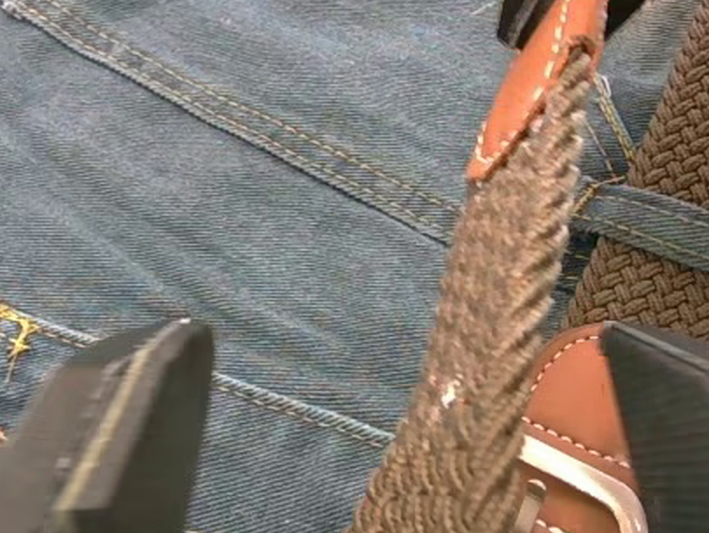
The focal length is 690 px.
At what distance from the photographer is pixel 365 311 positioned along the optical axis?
16.5cm

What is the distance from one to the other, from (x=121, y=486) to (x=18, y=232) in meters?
0.145

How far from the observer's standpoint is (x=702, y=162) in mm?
150

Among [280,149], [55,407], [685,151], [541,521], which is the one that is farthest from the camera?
[280,149]

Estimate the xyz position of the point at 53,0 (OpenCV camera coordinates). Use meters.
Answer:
(-0.097, -0.085, 0.222)

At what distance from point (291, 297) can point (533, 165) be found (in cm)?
9.2

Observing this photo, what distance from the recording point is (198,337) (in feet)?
0.294

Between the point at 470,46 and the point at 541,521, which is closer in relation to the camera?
the point at 541,521

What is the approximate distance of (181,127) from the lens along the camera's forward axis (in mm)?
199

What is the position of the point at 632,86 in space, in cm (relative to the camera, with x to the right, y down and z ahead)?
(7.3, -4.7, 17.8)

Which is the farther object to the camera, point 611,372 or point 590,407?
point 590,407

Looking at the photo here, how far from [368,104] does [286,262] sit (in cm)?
5.4

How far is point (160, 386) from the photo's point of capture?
74mm

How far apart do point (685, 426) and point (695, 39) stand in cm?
11.9

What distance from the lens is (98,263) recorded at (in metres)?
0.180

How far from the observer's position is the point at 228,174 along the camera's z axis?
0.622 feet

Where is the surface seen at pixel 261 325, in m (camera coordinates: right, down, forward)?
(-0.023, 0.014, 0.167)

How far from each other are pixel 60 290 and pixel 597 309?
134mm

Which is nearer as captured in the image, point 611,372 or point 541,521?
point 611,372

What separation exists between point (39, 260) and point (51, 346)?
1.01 inches

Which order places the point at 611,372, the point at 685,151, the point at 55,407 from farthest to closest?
the point at 685,151, the point at 611,372, the point at 55,407

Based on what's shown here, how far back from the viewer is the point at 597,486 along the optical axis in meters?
0.124

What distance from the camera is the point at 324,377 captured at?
159mm
